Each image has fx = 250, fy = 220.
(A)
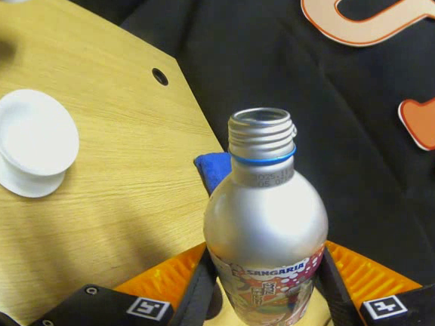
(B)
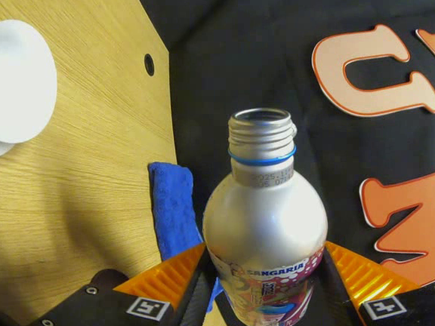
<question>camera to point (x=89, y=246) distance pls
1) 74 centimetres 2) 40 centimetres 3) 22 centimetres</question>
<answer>3</answer>
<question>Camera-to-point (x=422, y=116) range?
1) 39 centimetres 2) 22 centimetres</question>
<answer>1</answer>
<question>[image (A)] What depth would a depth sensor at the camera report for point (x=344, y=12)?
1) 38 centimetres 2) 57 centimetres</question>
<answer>1</answer>
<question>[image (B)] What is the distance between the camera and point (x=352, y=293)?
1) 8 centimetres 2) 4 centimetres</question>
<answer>1</answer>
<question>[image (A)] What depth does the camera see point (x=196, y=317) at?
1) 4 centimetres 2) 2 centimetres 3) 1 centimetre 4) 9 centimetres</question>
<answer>4</answer>
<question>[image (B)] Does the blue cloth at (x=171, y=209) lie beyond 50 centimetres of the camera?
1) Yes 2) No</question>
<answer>2</answer>
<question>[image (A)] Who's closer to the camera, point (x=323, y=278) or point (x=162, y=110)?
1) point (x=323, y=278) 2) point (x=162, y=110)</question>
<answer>1</answer>
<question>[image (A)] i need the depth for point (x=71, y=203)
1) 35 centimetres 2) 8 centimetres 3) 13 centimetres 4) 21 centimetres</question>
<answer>4</answer>
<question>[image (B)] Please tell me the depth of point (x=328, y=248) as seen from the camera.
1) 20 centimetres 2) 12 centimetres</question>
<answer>2</answer>
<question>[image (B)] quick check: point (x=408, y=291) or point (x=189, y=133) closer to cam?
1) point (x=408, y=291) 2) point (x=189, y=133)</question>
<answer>1</answer>
